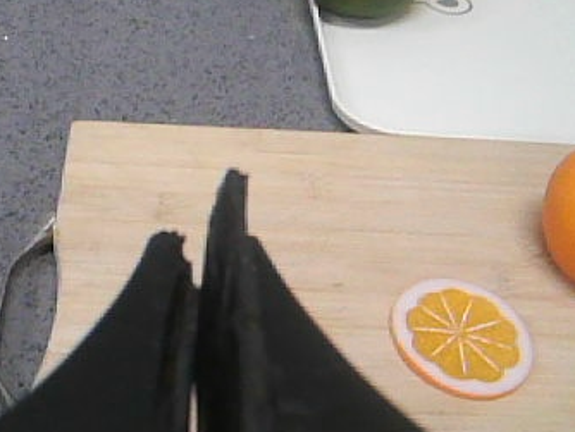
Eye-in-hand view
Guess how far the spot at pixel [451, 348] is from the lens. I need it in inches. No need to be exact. Around 14 inches
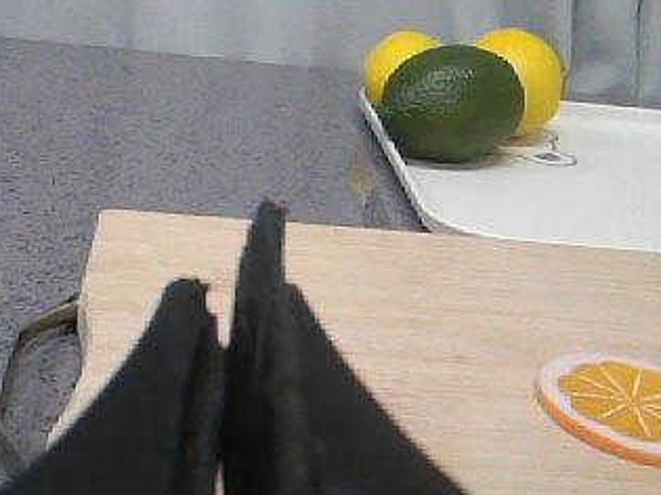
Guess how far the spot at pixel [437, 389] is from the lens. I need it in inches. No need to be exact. Around 13 inches
